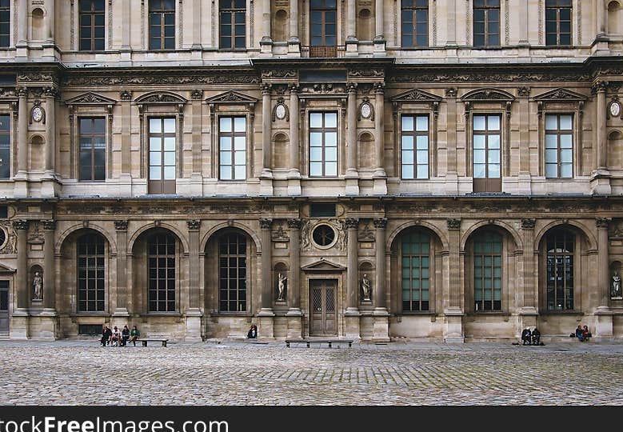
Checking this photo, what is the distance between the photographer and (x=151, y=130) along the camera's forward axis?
1551 inches

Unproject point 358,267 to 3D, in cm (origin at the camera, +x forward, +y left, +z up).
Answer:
(3790, -217, -237)

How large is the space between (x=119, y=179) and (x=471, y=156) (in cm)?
1654

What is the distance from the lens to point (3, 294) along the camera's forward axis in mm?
39165

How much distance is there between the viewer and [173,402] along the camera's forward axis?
688 inches

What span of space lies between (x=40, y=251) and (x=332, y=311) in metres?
13.9

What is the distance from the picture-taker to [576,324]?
38.1 m

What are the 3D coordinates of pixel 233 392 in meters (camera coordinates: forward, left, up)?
(19.40, 1.82, -4.13)

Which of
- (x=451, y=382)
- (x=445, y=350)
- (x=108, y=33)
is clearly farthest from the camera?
(x=108, y=33)

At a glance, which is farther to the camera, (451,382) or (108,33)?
(108,33)

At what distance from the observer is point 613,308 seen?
37.3 m

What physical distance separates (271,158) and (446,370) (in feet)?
54.2

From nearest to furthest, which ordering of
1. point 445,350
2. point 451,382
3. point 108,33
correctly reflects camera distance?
point 451,382, point 445,350, point 108,33

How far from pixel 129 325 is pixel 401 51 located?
59.1 ft

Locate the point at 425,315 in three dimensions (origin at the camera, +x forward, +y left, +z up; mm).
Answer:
(38152, -5292, -4606)

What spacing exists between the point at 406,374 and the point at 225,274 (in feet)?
56.3

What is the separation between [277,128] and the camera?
3842 centimetres

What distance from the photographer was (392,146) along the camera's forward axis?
3860 centimetres

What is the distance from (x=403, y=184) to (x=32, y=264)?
1765cm

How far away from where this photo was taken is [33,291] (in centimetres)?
3848

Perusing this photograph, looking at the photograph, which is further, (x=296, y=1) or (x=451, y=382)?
(x=296, y=1)

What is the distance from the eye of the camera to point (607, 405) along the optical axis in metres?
16.9
